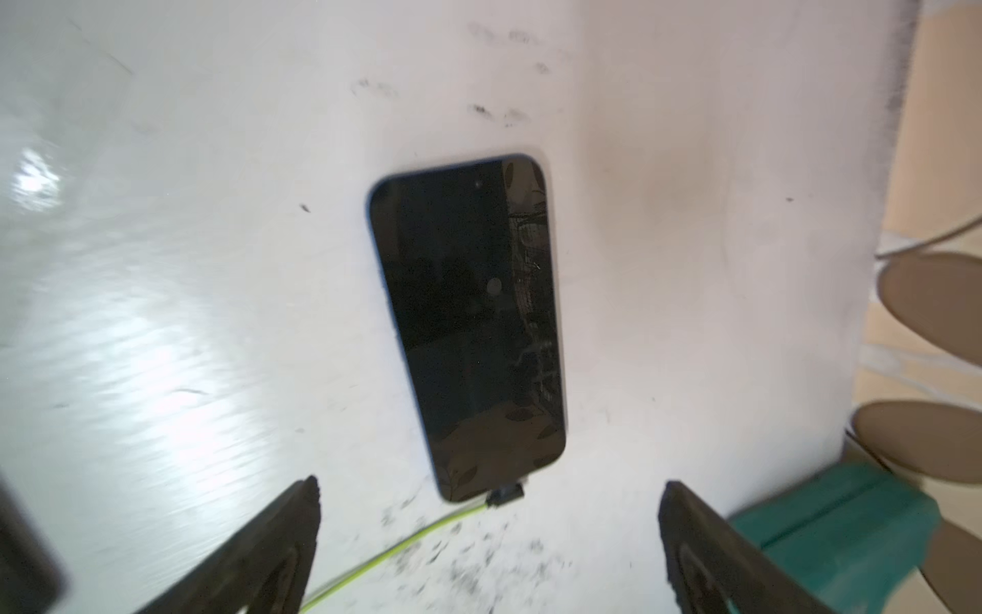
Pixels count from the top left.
the phone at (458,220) forward offset from fingertips along the gripper's axis: 2.8 inches
L/R of the phone w.r.t. gripper: left
gripper line to the phone, vertical (wrist cam): up: 2.2 inches
